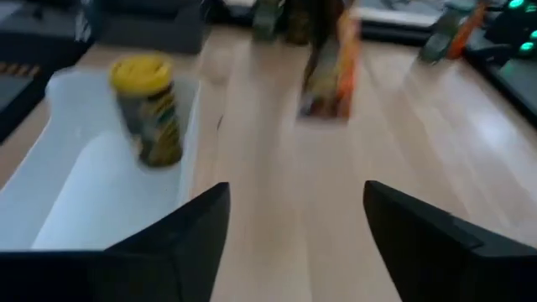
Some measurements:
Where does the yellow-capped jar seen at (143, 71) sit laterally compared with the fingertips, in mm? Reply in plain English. About 113 millimetres left.
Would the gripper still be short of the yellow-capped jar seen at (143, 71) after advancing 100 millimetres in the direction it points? Yes
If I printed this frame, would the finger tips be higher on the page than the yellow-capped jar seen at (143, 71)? No.
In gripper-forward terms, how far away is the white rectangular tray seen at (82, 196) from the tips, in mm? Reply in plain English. Something like 133 millimetres.
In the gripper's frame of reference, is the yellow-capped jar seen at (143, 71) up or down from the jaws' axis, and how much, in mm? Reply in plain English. Just 38 millimetres up.
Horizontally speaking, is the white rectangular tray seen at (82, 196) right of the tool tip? No
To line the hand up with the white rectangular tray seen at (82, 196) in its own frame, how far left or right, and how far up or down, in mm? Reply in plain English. Move 189 millimetres left and 78 millimetres down.
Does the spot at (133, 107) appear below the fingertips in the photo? No.
